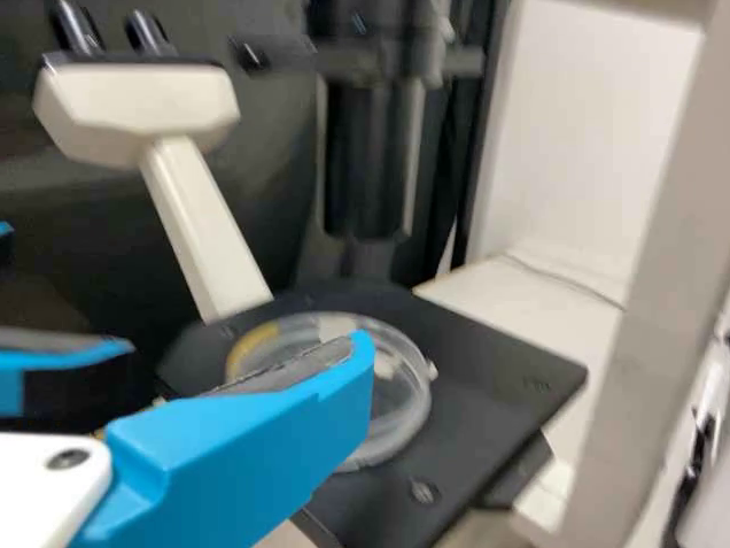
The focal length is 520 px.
Prompt: Find the depth of the surface at (x=189, y=159). Use cm. No need to be exact.
Response: 36 centimeters

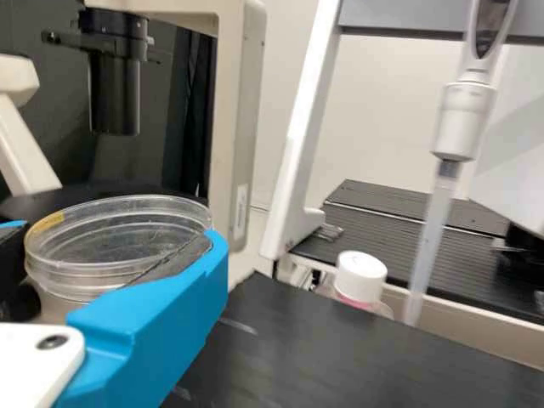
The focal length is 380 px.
Prompt: Find the depth of the white-capped bottle at (x=360, y=275). Use cm. No need to be exact.
Response: 32 centimeters

